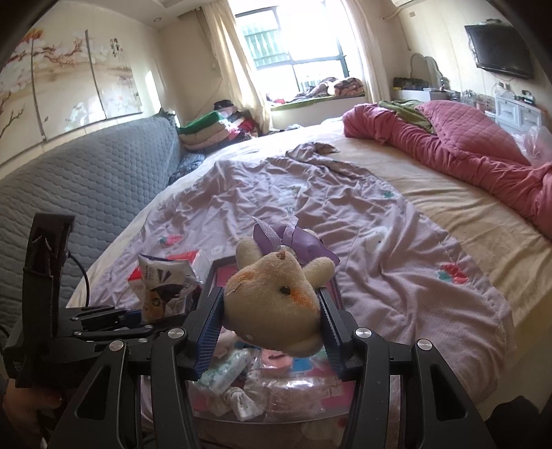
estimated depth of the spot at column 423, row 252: 0.312 metres.
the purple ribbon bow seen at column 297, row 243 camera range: 0.136 metres.
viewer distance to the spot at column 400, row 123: 0.730 metres.
